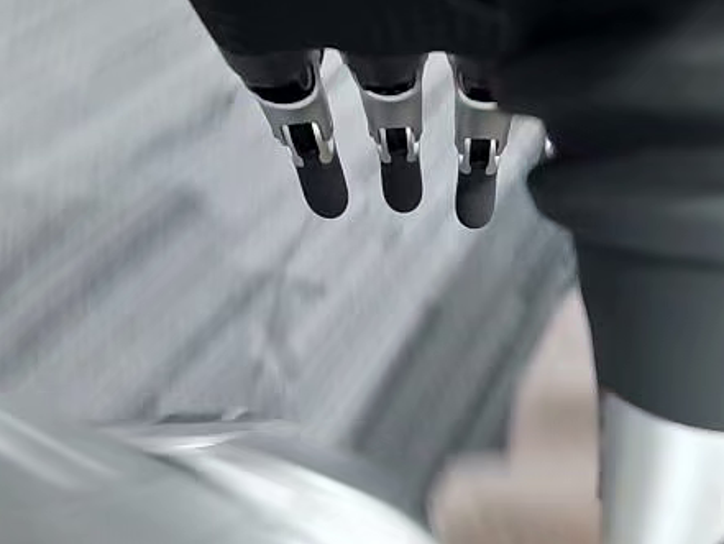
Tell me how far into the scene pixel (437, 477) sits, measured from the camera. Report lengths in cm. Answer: 53.6 cm.
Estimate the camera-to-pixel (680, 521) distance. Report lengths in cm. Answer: 6.1 cm.
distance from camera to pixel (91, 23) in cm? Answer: 63.4 cm.
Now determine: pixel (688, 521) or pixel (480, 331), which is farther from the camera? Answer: Pixel (480, 331).
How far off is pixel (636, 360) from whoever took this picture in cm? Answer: 6.1 cm.
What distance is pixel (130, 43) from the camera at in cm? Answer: 63.8 cm.
